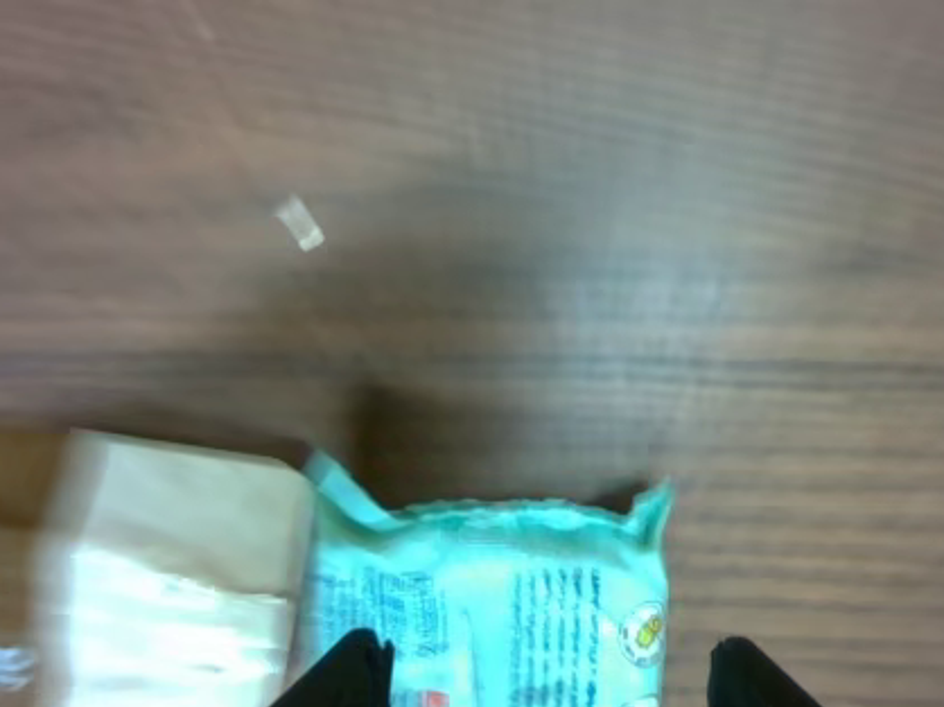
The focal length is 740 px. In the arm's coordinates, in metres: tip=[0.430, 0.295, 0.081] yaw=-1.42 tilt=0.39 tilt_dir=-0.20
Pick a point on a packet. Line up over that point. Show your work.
Packet: at (497, 644)
Going straight down, the gripper lands at: (533, 560)
Gap right in the image ~ -0.007 m
Gap up in the image ~ -0.017 m
Image right, in the arm's axes = (cos(yaw), sin(yaw)) = (cos(-1.42), sin(-1.42)) = (0.150, -0.989)
Image up, in the arm's axes = (-sin(yaw), cos(yaw)) = (0.989, 0.150)
Move = gap right * image right + gap up * image up = -0.007 * (0.150, -0.989) + (-0.017) * (0.989, 0.150) = (-0.018, 0.004) m
New position = tip + move = (0.430, 0.295) + (-0.018, 0.004) = (0.412, 0.299) m
Length of the move = sqrt((-0.018)**2 + 0.004**2) = 0.018 m
Lined up before the move (within 0.02 m)? 0.018 < 0.02, so yes
